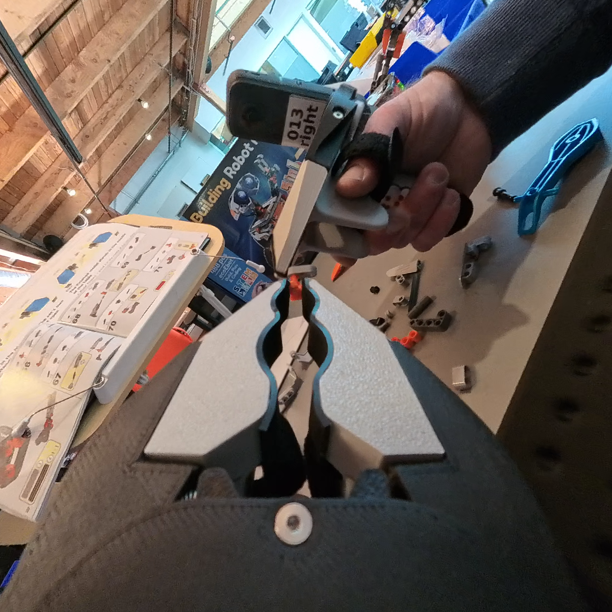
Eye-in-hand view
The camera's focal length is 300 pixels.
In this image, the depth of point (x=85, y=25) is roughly 140.3 in.
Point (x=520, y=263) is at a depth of 8.5 in.
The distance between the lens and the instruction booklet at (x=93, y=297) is 14.9 in.
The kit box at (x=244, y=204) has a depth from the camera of 20.4 in.
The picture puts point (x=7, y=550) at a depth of 70.9 in.
